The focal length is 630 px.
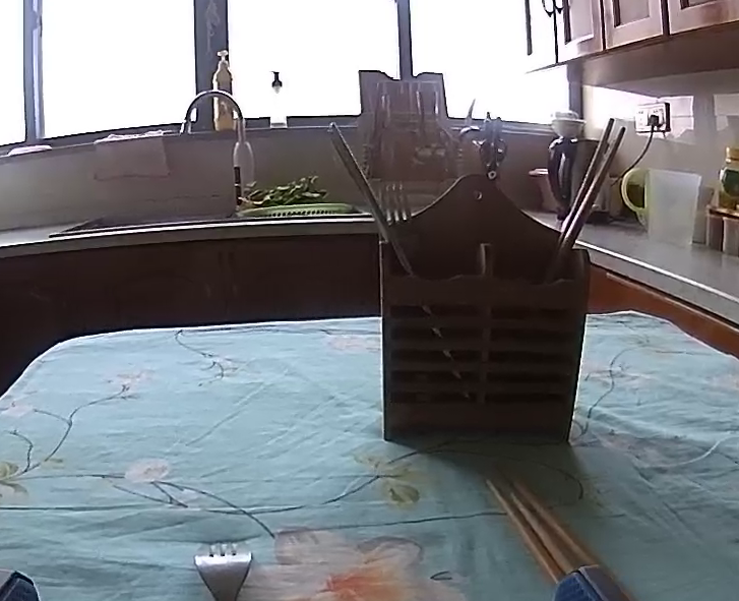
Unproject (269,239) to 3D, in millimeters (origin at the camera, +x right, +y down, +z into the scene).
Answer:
(-219, -138, 1400)

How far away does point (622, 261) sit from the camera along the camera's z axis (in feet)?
3.484

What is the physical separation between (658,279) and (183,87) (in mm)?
1591

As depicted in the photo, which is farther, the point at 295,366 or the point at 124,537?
the point at 295,366

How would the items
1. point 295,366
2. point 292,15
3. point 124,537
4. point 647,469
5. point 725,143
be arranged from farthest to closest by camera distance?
point 292,15
point 725,143
point 295,366
point 647,469
point 124,537

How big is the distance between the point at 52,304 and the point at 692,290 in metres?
1.319

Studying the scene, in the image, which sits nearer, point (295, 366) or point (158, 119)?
point (295, 366)

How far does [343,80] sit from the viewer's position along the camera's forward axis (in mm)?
1958

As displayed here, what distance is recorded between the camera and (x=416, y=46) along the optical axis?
198.5 centimetres

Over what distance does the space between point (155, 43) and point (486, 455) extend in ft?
6.310

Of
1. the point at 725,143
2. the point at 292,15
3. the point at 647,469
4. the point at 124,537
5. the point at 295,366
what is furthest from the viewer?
the point at 292,15

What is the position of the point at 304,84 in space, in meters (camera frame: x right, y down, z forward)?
(-0.194, -0.698, 1.952)

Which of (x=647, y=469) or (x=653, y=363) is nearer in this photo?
(x=647, y=469)

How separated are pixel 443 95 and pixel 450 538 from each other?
171.9 cm

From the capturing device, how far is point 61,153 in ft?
5.847

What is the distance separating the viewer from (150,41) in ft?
6.205

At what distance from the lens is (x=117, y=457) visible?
0.408 metres

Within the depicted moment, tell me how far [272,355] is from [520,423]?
0.893 feet

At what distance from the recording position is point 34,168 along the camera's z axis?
5.847 ft

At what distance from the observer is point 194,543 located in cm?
31.2

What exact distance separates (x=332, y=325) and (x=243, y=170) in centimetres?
117.3

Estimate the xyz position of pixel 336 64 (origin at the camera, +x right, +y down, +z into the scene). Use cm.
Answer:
(-8.9, -76.4, 194.6)

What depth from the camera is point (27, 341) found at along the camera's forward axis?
1.361 meters
